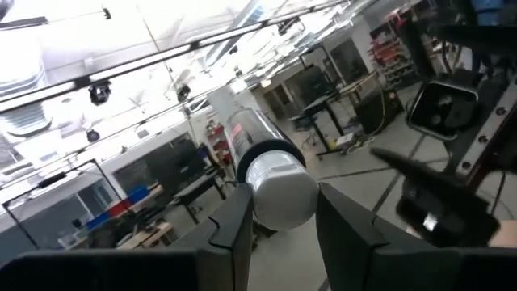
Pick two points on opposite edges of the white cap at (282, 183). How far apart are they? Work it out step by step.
Actual size ~ 3.2 cm
Opposite edges: (274, 151), (293, 227)
Size in the image = sqrt((293 - 274)**2 + (227 - 151)**2) = 78 px
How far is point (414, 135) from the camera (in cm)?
354.2
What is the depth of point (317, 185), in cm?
9.8
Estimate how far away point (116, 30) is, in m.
2.851
